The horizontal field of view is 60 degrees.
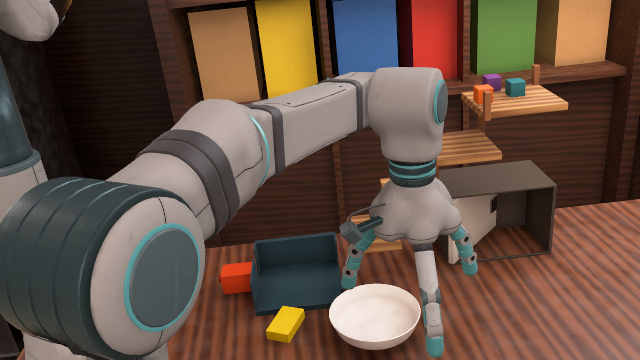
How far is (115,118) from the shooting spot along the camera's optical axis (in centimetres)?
345.6

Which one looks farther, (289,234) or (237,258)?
(289,234)

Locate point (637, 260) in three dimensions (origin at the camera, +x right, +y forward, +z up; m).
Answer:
(0.713, 1.241, -0.181)

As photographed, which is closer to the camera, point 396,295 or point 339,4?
point 396,295

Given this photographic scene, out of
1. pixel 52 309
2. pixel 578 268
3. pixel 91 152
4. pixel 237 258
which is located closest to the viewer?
pixel 52 309

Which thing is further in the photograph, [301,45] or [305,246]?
[301,45]

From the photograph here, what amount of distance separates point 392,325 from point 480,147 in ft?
1.300

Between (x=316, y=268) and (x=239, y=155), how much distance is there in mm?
930

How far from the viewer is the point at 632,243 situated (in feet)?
4.276

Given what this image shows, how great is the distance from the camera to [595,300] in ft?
3.713

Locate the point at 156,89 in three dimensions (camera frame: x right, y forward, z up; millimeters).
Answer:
(-1004, 3395, 556)

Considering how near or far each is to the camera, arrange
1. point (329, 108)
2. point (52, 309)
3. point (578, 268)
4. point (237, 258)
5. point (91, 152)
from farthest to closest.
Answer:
point (91, 152) → point (237, 258) → point (578, 268) → point (329, 108) → point (52, 309)

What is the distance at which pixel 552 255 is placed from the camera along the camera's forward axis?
4.238 feet

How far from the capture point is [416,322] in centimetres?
104.6

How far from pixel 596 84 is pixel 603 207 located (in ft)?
4.419

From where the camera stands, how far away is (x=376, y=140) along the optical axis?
264.4cm

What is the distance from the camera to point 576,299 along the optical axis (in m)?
1.141

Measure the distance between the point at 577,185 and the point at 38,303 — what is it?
2.892 m

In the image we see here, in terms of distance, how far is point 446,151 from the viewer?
1086mm

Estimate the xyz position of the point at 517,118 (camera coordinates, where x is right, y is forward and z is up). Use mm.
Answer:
(942, 2636, 293)

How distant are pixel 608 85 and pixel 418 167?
2321 millimetres

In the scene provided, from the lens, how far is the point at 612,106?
2.630 metres

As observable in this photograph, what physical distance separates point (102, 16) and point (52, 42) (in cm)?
34.4
